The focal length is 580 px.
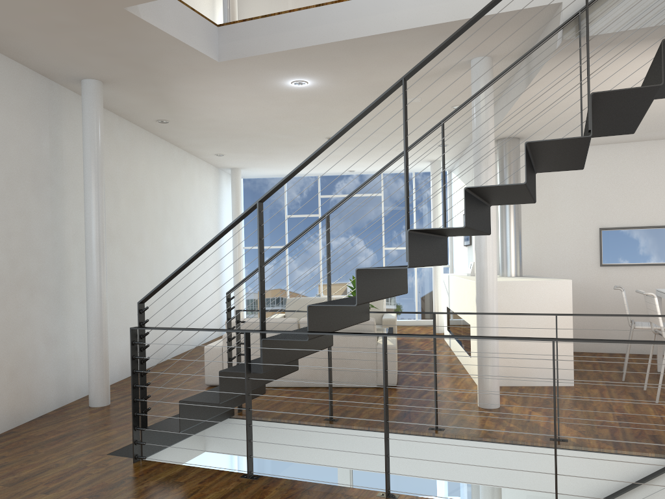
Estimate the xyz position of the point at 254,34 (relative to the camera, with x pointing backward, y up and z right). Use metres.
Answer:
(-3.81, 1.52, -0.51)

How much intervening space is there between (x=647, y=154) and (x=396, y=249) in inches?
157

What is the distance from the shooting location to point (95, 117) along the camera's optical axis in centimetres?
423

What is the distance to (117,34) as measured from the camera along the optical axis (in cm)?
342

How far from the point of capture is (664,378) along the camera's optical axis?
4776mm

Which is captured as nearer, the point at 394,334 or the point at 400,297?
the point at 394,334

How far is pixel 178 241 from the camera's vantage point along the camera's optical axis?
667 centimetres

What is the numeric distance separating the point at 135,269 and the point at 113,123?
1.37m

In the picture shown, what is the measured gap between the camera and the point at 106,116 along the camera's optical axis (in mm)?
5040

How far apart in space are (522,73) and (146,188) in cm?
372

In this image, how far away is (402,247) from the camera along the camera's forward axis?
9076 millimetres

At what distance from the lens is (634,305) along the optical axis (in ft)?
19.6

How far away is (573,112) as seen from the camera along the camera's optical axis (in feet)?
15.3

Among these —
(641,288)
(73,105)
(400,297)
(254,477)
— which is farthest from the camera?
(400,297)

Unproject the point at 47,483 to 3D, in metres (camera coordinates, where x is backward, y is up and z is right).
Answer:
(-2.75, -1.05, -1.36)

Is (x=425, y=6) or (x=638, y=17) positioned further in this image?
(x=425, y=6)

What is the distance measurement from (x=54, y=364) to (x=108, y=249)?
46.8 inches

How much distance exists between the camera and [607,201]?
6.06 meters

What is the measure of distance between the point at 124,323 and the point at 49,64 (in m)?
2.35

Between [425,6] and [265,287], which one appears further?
[265,287]

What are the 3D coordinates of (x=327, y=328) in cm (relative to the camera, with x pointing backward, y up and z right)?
(-291, -32, -2)

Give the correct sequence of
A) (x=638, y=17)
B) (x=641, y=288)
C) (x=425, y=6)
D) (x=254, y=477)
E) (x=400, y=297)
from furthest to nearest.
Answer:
(x=400, y=297) → (x=641, y=288) → (x=425, y=6) → (x=638, y=17) → (x=254, y=477)

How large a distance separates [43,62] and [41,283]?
4.93ft
